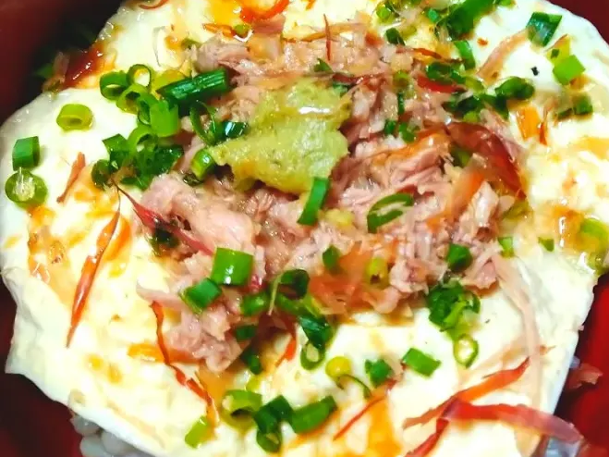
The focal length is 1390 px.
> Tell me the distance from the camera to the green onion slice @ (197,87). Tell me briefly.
Maybe 0.242 m.
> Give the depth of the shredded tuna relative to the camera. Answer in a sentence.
Its depth is about 0.235 m.
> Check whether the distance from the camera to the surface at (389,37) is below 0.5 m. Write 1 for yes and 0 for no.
1
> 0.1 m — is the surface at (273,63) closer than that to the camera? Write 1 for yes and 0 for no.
0
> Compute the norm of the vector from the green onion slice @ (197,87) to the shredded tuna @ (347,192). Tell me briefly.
~0.033 m
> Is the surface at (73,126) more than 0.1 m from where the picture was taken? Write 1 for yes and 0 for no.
1
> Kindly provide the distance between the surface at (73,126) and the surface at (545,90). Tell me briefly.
About 0.085 m, straight-line.
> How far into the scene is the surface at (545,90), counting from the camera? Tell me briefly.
About 0.254 m.
